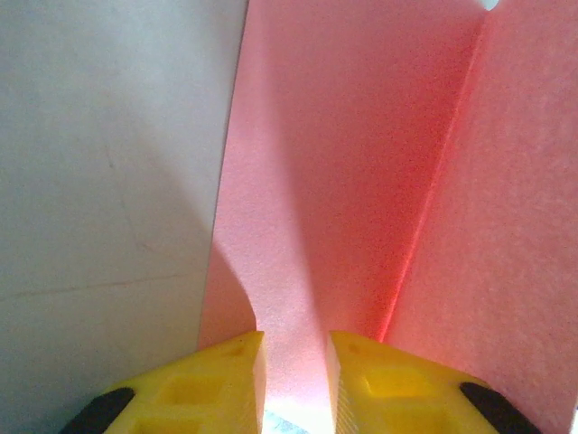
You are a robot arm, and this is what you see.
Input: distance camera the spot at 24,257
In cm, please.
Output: 4.7
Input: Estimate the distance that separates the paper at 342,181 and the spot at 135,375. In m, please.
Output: 0.067
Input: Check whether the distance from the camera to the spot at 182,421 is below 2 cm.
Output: no
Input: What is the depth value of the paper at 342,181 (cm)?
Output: 9.8
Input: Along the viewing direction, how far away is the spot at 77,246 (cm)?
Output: 5.1
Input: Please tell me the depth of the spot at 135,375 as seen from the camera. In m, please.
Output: 0.068
